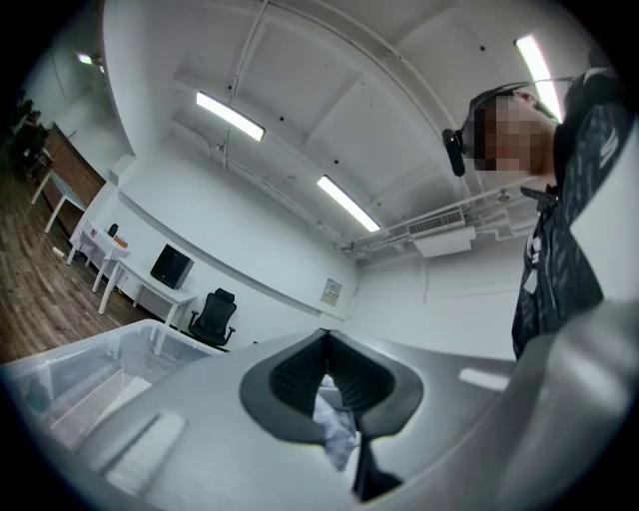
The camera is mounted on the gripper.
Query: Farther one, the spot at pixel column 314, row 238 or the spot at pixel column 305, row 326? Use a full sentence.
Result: As for the spot at pixel column 314, row 238 and the spot at pixel column 305, row 326, the farther away is the spot at pixel column 314, row 238.
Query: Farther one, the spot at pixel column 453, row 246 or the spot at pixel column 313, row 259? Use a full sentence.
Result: As for the spot at pixel column 453, row 246 and the spot at pixel column 313, row 259, the farther away is the spot at pixel column 313, row 259.
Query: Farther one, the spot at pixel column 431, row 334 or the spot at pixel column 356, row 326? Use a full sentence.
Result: As for the spot at pixel column 431, row 334 and the spot at pixel column 356, row 326, the farther away is the spot at pixel column 356, row 326.
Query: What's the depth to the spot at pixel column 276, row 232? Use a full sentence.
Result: Relative to the camera, the spot at pixel column 276, row 232 sits at a depth of 3.0 metres.
